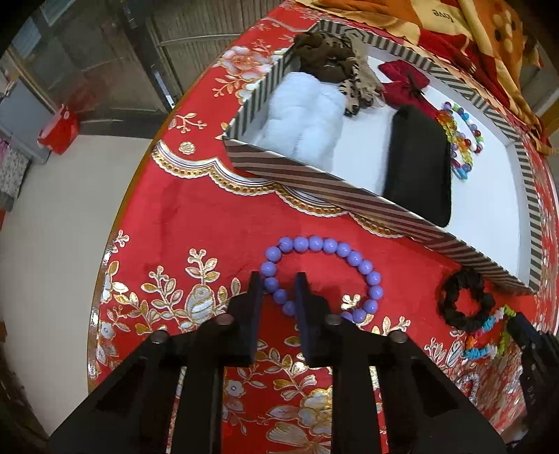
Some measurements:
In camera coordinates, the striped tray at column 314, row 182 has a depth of 11.9 cm.
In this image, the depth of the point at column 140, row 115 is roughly 107.9 cm.
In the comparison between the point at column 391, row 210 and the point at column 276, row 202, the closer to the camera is the point at column 391, row 210.
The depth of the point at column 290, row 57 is 14.6 cm.
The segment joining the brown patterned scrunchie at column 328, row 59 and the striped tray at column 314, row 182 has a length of 14.9 cm.
